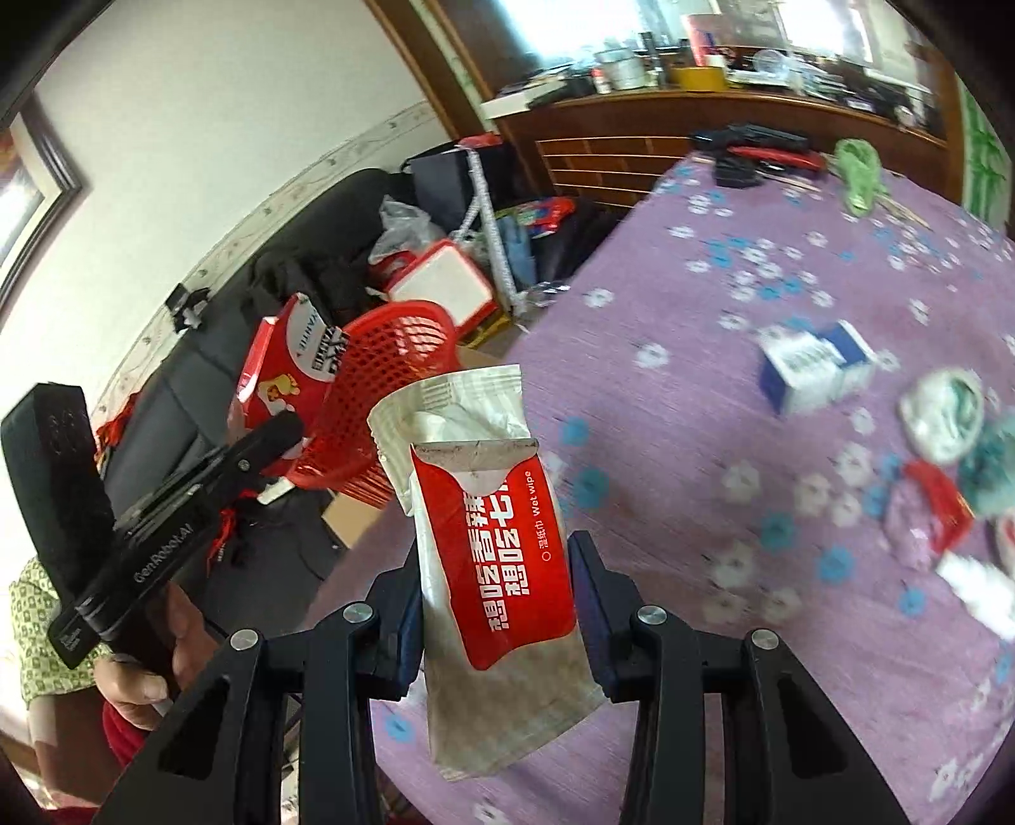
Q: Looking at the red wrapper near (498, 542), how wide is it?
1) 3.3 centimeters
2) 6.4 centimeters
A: 1)
